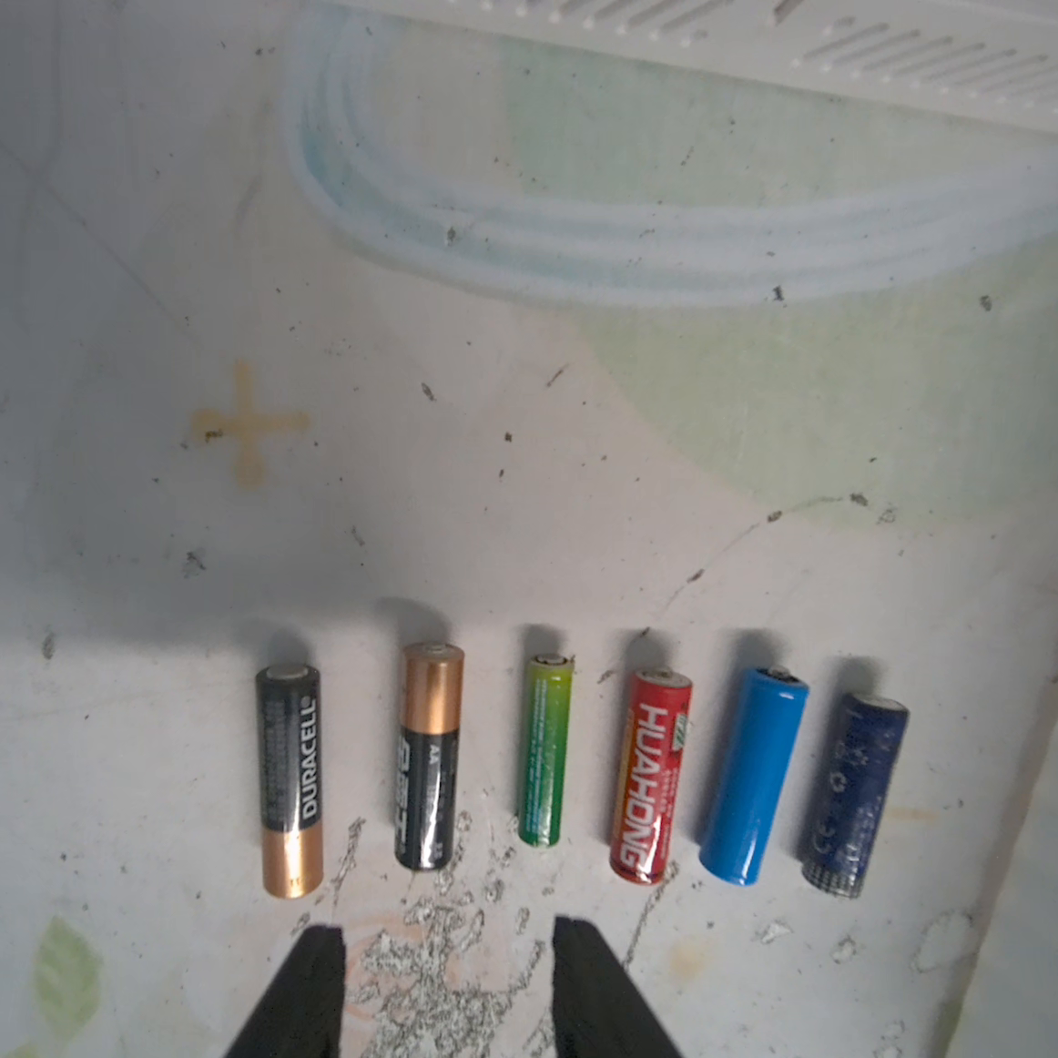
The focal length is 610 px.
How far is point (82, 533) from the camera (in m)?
0.130
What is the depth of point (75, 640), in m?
0.134
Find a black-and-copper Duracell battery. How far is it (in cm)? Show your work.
Pixel: (432, 662)
Opposite edges: (422, 870), (434, 642)
Size in pixels = sqrt((434 - 422)^2 + (870 - 642)^2) = 228 px
True size: about 4.9 cm
Depth = focal length * true size / size in pixels = 610 * 4.9 / 228 = 13.1 cm
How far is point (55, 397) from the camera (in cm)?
12.4
